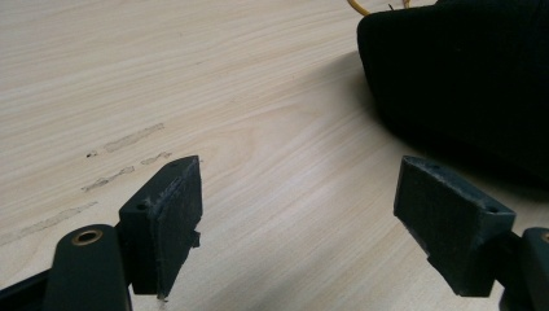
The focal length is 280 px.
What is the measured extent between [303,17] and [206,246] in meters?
0.286

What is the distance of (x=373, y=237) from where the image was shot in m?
0.156

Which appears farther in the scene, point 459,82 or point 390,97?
point 390,97

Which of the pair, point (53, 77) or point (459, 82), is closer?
point (459, 82)

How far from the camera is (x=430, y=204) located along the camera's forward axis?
8.1 cm

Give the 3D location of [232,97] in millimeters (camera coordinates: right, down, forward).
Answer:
(-32, -45, 222)

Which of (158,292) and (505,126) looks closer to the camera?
(158,292)

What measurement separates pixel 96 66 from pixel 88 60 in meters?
0.013

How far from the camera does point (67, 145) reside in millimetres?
177

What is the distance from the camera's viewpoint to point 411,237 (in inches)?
6.19

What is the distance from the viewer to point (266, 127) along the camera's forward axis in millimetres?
204

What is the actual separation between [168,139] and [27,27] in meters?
0.200

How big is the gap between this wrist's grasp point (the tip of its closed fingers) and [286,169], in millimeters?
69

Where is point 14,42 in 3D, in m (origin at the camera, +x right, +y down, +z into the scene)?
(-0.223, -0.097, 0.240)

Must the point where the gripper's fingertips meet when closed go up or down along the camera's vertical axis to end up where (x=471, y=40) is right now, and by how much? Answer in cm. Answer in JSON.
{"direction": "up", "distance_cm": 6.7}

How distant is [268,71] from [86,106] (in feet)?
0.475

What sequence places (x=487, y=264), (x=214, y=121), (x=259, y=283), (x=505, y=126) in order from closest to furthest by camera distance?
(x=487, y=264) < (x=259, y=283) < (x=505, y=126) < (x=214, y=121)

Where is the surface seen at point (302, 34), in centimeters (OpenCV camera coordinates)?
(3.1, -13.0, 30.1)

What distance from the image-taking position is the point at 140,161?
17.4 centimetres

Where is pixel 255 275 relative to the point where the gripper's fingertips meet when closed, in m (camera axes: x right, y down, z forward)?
(-0.019, 0.052, 0.025)

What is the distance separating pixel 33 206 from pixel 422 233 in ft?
0.608

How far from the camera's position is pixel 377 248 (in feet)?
0.498

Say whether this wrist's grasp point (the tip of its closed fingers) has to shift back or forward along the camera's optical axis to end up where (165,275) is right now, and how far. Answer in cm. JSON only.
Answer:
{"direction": "back", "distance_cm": 4.3}

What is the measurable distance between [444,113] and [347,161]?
0.219 feet

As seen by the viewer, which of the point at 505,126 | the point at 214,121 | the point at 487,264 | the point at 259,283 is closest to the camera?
the point at 487,264

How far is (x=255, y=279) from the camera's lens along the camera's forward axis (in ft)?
0.446

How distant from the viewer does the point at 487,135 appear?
16.4cm
